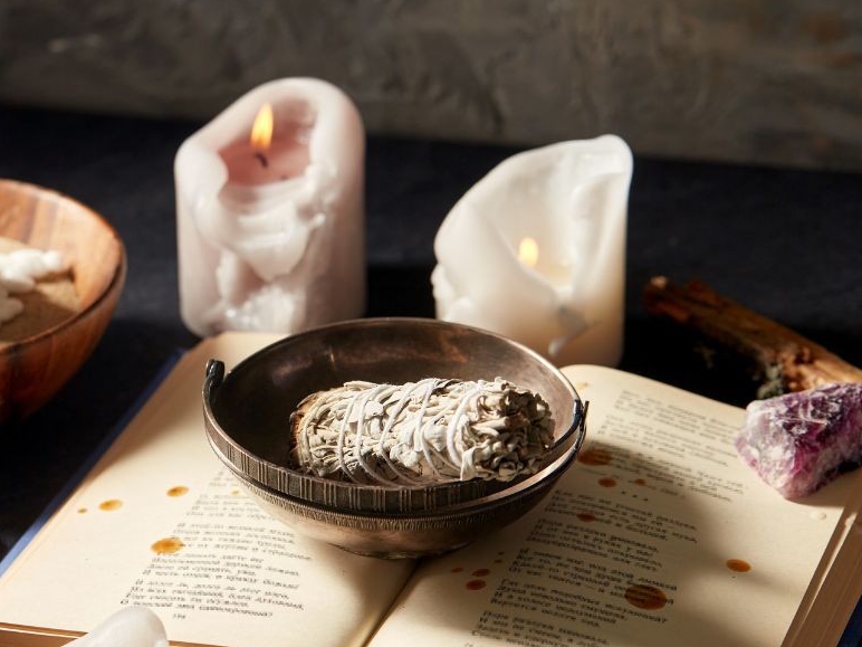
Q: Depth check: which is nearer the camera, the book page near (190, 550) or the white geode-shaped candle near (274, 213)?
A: book page
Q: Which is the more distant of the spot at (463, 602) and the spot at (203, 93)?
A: spot at (203, 93)
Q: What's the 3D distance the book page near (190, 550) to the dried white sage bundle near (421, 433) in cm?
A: 11.3
